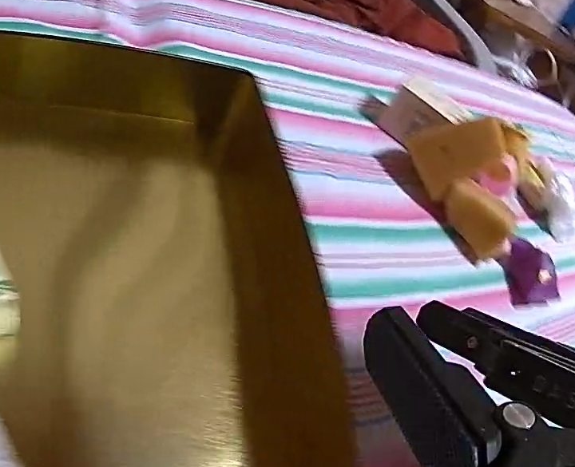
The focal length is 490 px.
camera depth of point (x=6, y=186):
23 cm
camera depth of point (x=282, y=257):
25 cm
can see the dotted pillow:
nope
